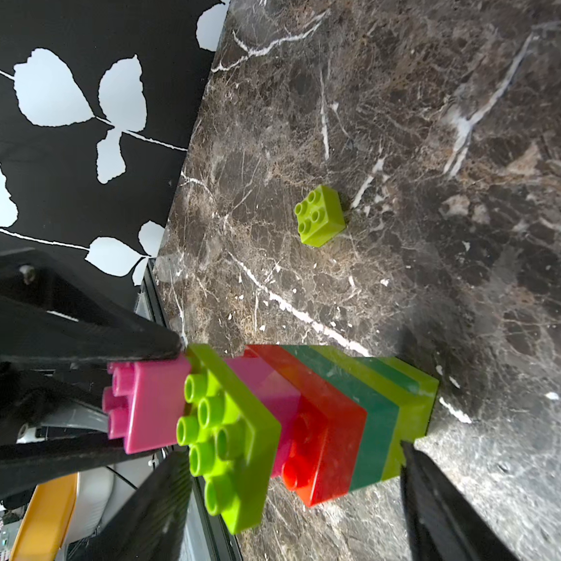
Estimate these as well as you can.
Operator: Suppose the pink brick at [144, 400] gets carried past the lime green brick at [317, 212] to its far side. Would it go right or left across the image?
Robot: Right
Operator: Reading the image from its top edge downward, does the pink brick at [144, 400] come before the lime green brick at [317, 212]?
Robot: No
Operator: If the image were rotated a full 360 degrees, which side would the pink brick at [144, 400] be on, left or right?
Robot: Left
